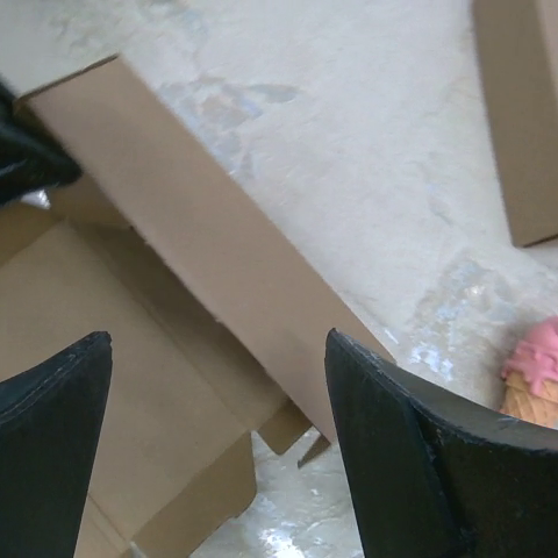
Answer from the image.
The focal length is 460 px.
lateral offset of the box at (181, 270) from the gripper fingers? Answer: 1.3 centimetres to the left
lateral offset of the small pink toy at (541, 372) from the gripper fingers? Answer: 17.3 centimetres to the right
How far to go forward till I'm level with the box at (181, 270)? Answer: 3.2 centimetres
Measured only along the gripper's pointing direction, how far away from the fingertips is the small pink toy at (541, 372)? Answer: 3.8 centimetres
